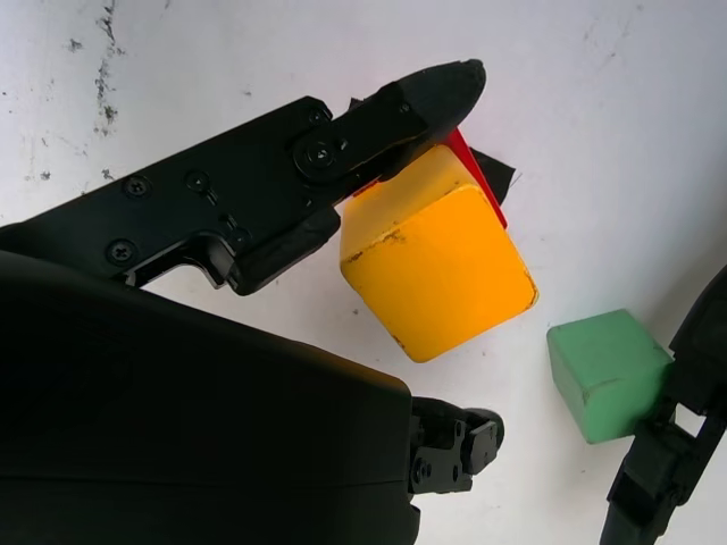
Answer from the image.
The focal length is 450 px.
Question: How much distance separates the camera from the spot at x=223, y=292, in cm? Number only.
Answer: 25.2

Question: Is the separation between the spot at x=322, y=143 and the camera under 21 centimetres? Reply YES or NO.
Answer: YES.

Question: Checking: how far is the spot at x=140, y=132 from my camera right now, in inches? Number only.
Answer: 8.2

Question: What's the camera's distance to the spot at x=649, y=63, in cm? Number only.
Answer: 19.5

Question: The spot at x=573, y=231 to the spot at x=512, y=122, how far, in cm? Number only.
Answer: 6.9

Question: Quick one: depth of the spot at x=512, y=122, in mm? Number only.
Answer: 207

